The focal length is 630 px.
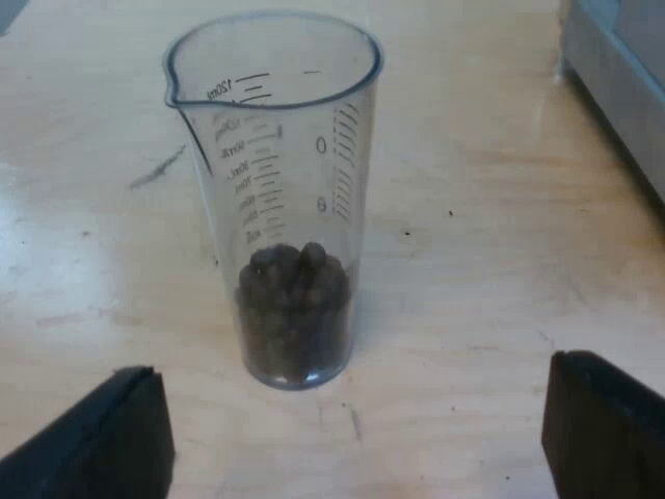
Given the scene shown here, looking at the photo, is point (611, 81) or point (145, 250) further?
point (611, 81)

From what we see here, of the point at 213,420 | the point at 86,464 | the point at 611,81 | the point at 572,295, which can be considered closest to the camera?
the point at 86,464

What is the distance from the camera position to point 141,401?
0.104m

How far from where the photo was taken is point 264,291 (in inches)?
7.17

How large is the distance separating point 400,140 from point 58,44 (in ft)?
0.782

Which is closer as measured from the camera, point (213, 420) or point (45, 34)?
point (213, 420)

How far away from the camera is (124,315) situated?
0.789 feet

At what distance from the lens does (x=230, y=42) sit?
173 millimetres

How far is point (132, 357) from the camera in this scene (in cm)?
22.6

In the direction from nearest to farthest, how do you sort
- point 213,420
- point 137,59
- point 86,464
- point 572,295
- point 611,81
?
point 86,464 → point 213,420 → point 572,295 → point 611,81 → point 137,59

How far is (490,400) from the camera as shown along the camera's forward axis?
215 millimetres

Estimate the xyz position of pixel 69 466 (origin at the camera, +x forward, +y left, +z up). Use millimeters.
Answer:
(82, 35, -26)

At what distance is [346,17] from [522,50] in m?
0.124

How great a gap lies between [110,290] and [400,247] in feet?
0.392

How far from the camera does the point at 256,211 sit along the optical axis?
6.26 inches

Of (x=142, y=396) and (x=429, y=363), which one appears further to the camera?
(x=429, y=363)

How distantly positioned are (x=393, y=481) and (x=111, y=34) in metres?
0.356

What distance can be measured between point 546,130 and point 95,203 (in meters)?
0.232

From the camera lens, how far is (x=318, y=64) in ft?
0.581

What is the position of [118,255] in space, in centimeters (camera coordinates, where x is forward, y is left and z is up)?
(26.5, 9.3, 0.4)

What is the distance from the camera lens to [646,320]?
0.795 feet

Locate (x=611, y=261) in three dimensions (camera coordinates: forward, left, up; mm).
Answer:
(266, -114, 2)

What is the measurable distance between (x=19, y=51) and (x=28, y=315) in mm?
237
